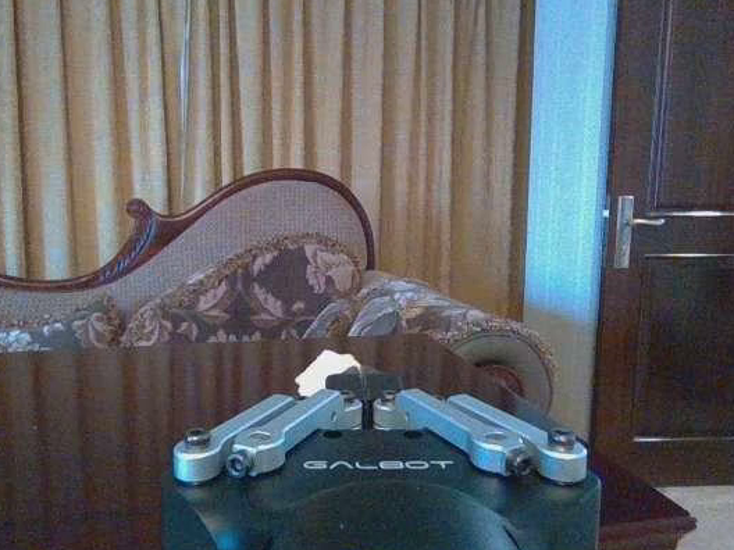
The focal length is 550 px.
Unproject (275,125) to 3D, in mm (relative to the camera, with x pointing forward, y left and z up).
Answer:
(2339, 400, 655)

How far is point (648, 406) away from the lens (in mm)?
1876

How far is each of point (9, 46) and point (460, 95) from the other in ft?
6.234

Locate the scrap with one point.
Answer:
[323,368]

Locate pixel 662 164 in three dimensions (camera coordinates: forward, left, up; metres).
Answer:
(1.752, -0.928, 0.350)

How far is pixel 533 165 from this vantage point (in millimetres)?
2209

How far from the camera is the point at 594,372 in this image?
1889 millimetres

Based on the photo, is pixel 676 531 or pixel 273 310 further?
pixel 273 310

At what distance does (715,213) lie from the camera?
5.850 ft

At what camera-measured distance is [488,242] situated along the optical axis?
268.9cm

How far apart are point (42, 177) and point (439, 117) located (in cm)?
172.7

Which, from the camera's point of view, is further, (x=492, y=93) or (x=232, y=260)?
(x=492, y=93)

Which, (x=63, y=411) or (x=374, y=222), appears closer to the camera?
(x=63, y=411)

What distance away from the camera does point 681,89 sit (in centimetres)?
172.3

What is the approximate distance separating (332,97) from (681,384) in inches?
68.46

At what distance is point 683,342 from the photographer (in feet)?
6.062

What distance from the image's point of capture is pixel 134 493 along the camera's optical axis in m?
0.367

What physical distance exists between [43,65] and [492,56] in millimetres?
1951
